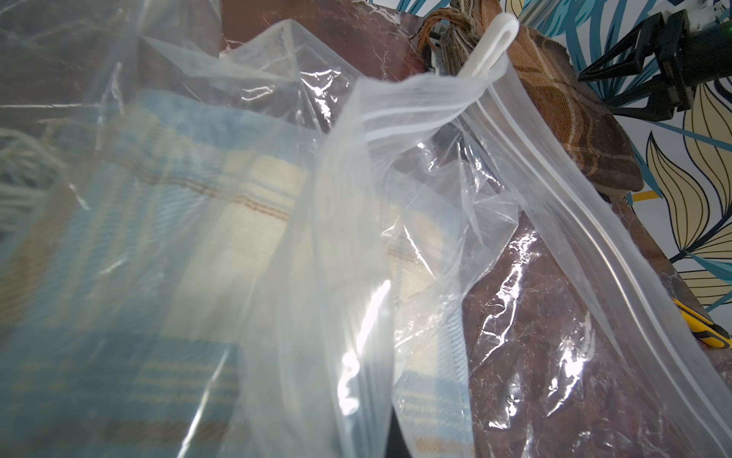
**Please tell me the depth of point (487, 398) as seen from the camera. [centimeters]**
20.5cm

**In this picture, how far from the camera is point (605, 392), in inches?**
10.3in

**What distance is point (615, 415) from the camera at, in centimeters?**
25.4cm

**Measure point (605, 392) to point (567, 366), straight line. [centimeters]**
5.4cm

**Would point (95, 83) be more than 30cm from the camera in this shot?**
no

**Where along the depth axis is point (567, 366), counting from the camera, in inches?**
10.0in

